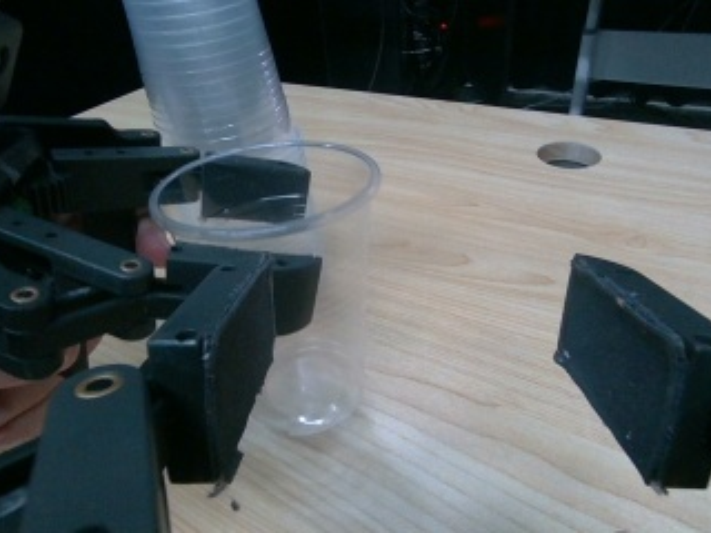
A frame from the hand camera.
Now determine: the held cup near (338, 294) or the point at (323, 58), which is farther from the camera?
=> point at (323, 58)
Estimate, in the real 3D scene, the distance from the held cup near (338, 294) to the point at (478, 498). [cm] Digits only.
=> 9.6
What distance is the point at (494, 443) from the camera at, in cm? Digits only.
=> 19.8
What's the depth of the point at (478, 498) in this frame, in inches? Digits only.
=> 7.1
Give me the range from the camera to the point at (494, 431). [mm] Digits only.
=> 202
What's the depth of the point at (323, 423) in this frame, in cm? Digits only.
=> 20.2
